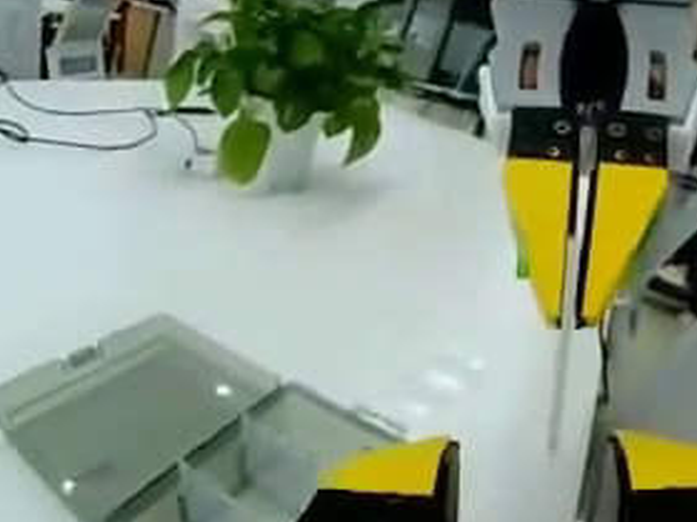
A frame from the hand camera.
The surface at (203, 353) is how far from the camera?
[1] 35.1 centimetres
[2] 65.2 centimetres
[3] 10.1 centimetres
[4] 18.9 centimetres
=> [1]
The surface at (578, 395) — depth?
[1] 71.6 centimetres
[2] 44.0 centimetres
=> [2]
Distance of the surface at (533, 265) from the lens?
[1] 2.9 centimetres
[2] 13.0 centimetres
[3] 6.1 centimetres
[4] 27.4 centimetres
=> [2]
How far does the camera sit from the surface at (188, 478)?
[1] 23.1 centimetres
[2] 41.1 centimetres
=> [1]
